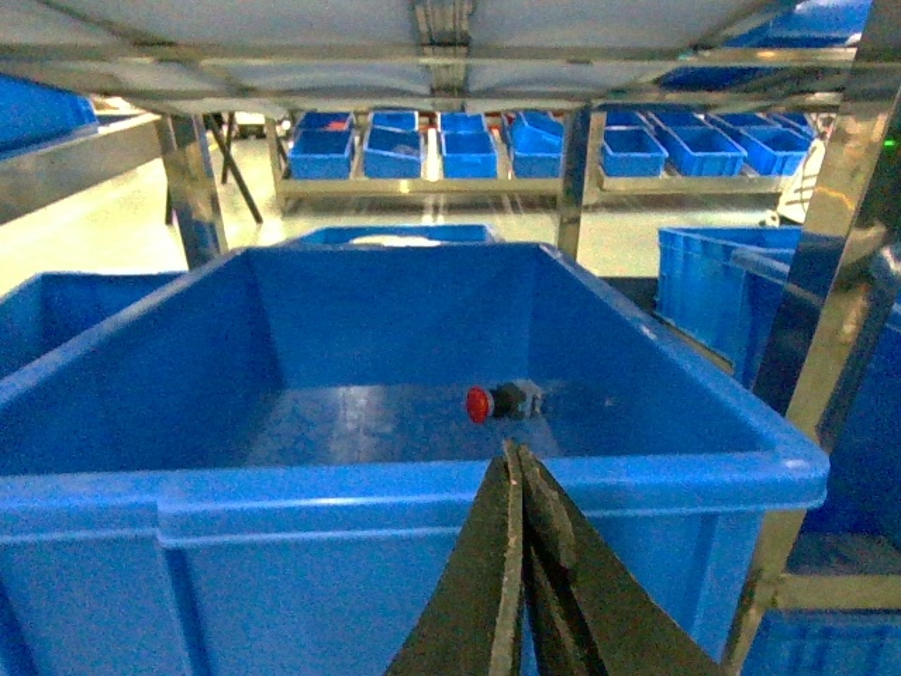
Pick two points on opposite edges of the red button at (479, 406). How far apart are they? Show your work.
Physical span ≈ 3.6 cm
Edge pixels: (479, 387), (479, 423)
Apparent span = 423 - 387 = 36 px
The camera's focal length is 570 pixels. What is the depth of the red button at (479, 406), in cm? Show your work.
Depth = focal length · physical span / apparent span = 570 · 3.6 / 36 = 57.0 cm
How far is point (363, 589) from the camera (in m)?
0.206
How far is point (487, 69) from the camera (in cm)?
54.9
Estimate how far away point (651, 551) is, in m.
0.217
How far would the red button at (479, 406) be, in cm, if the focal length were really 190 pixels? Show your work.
Depth = focal length · physical span / apparent span = 190 · 3.6 / 36 = 19.0 cm
